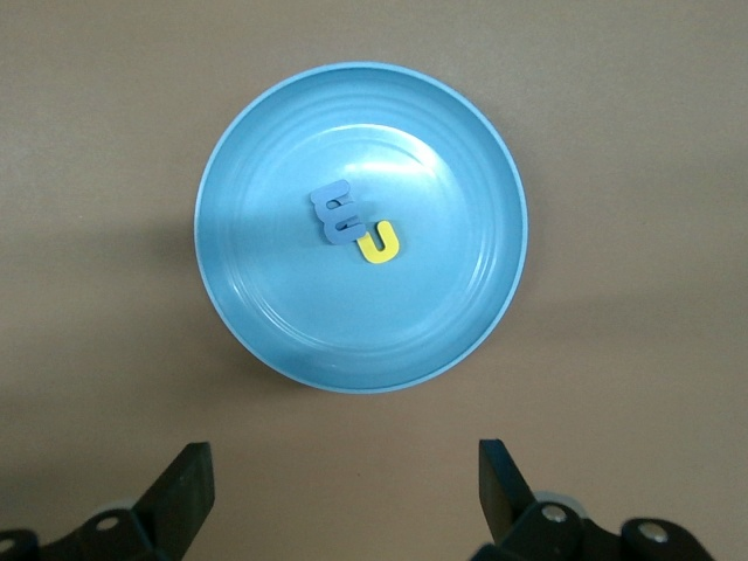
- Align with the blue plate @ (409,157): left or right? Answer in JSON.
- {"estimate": "right"}
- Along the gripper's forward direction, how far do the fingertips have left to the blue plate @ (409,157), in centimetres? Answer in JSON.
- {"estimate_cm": 12.7}
